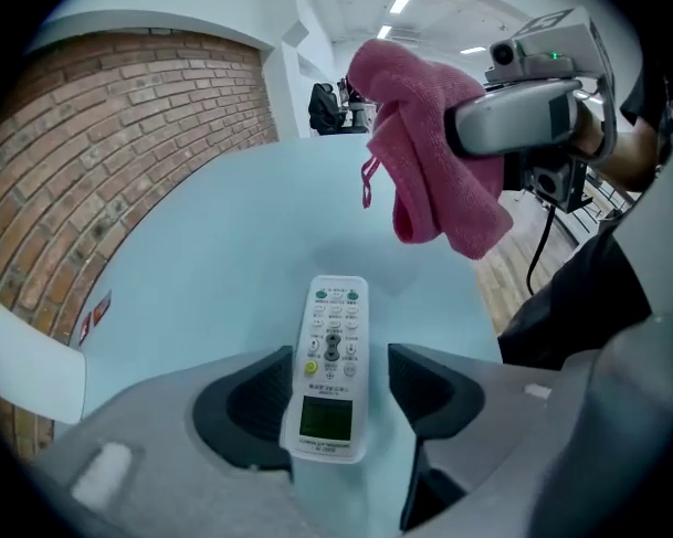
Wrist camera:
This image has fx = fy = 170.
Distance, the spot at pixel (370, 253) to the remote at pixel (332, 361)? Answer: 113 mm.
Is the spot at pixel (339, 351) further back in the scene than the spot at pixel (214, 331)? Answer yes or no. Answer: No.
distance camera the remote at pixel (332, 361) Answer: 100 mm.
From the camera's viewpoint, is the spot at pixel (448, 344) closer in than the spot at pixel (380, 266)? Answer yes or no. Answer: Yes.
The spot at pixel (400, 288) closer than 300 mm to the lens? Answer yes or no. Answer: Yes.
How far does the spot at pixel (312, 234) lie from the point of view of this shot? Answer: 197 mm.
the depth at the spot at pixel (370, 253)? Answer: 173 mm.
